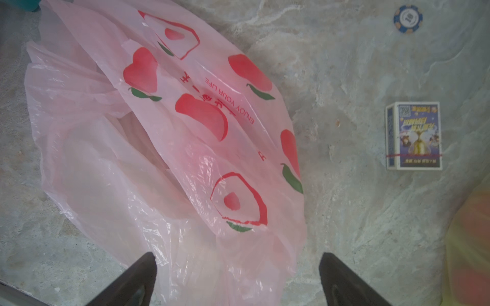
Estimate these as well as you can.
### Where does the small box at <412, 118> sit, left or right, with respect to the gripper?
Right.

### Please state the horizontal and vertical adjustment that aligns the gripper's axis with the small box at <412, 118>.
24.2 cm right and 3.1 cm up.

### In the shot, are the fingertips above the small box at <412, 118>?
No.

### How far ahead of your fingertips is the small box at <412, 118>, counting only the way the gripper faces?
17.8 cm.

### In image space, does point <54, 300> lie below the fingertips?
Yes.

